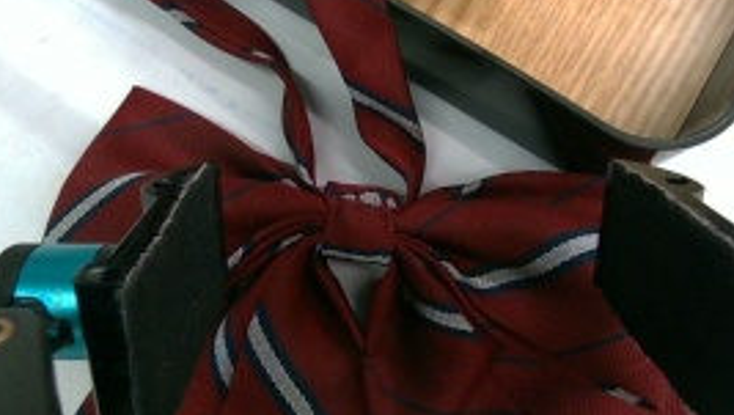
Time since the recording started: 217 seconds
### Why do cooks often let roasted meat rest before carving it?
Resting helps the meat hold on to more of its juices when it is cut.

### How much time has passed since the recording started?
217 seconds have passed since the recording started.

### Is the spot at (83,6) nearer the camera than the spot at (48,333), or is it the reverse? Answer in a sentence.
The spot at (48,333) is closer to the camera.

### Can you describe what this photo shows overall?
A dark red bow with grey and navy stripes lies on a white surface between two black gripper jaws. Behind it, at the top right, is part of a dark-rimmed object with a wood-grain surface inside. A shiny teal part is visible on the gripper at the left.

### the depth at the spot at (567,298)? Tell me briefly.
Depth: 117 millimetres.

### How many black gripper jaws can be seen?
Two black gripper jaws can be seen.

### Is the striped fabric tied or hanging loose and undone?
It is tied into a bow.

